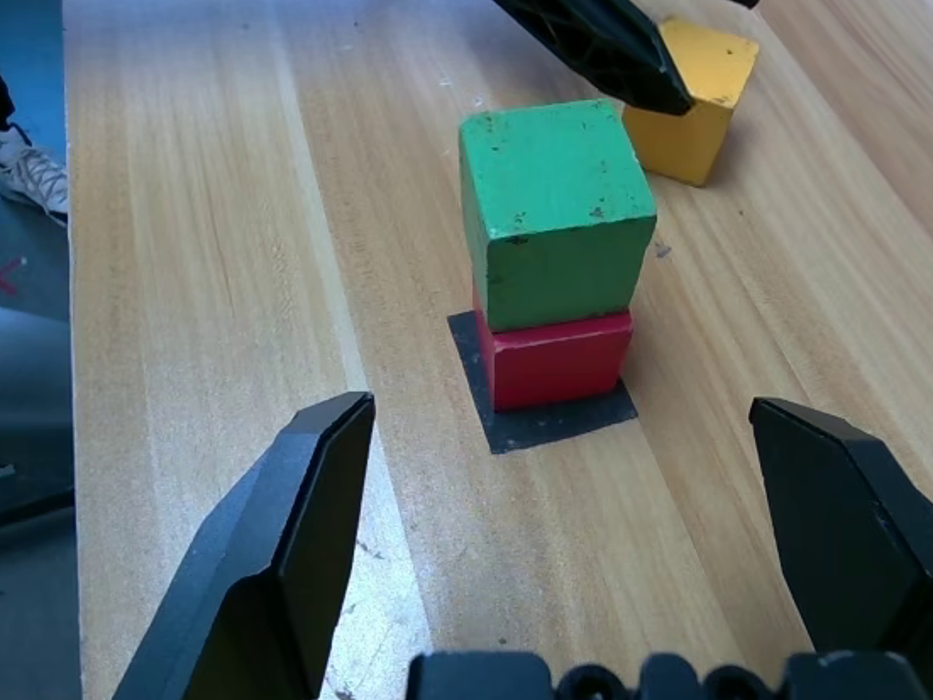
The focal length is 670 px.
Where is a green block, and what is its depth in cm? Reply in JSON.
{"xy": [559, 204], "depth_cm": 15.7}
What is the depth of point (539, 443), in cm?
21.3
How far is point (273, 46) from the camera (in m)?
0.29
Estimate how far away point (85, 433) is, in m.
0.21
